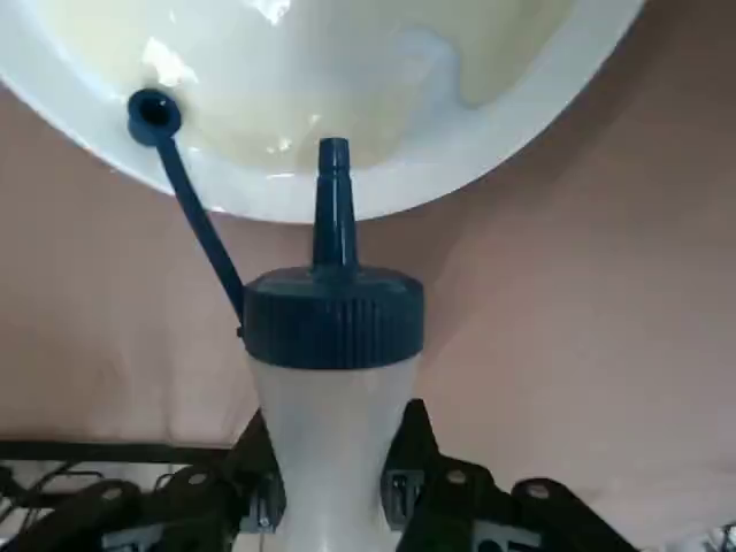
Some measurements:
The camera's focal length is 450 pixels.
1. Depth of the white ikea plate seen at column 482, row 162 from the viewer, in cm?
About 15.1 cm.
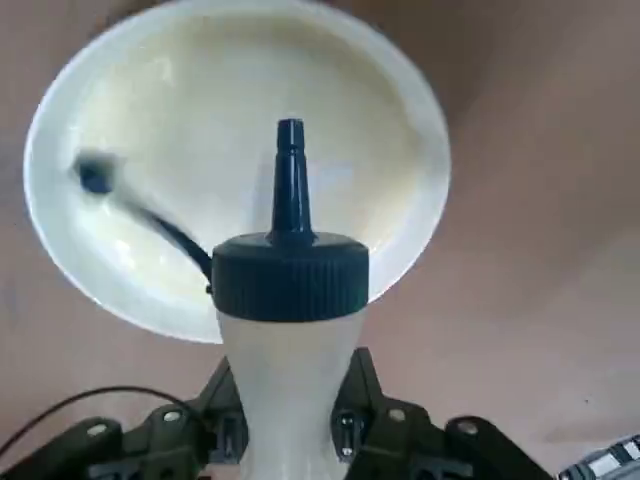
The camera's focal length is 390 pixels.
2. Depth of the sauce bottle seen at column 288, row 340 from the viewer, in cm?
About 9.4 cm.
